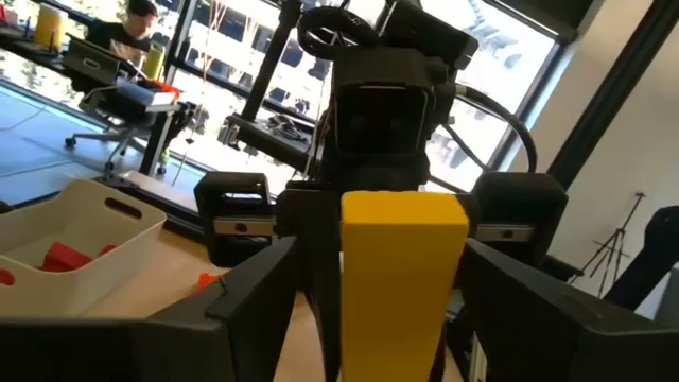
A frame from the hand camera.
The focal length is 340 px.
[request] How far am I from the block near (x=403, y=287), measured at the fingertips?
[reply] 0.6 in
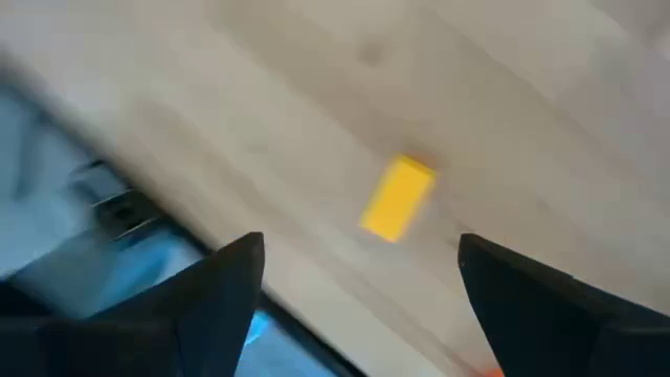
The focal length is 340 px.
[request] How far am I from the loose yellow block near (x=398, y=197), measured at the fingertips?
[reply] 5.4 in
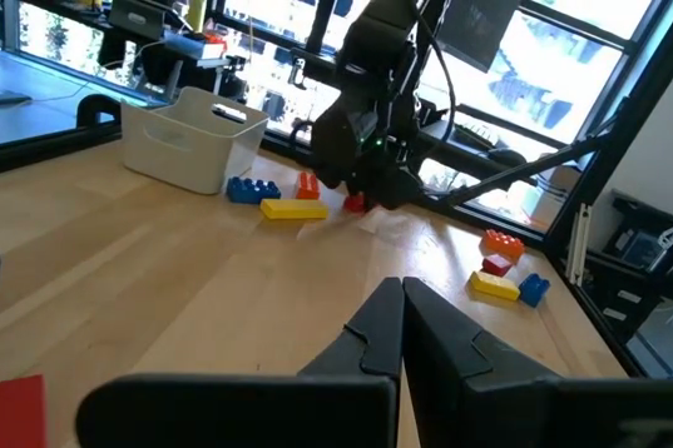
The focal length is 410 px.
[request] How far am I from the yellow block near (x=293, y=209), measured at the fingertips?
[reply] 17.1 in
